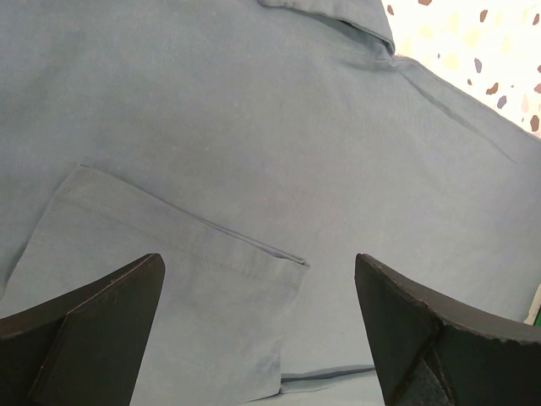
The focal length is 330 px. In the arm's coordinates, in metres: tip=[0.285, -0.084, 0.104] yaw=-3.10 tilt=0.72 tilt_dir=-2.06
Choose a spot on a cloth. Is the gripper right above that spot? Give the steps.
Cloth: at (230, 291)
Spot straight below the gripper: (207, 210)
Offset right in the image ≈ 0.015 m
Offset up in the image ≈ -0.067 m
Image right, in the arm's axes = (cos(yaw), sin(yaw)) = (cos(-3.10), sin(-3.10)) = (-0.999, -0.042)
Image up, in the arm's axes = (-sin(yaw), cos(yaw)) = (0.042, -0.999)
Move = offset right · image right + offset up · image up = 0.015 · (-0.999, -0.042) + (-0.067) · (0.042, -0.999) = (-0.018, 0.066) m
New position = tip + move = (0.285, -0.084) + (-0.018, 0.066) = (0.267, -0.018) m
Length of the move = √((-0.018)² + 0.066²) = 0.068 m
Lined up (within 0.02 m)? 0.068 ≥ 0.02, so no
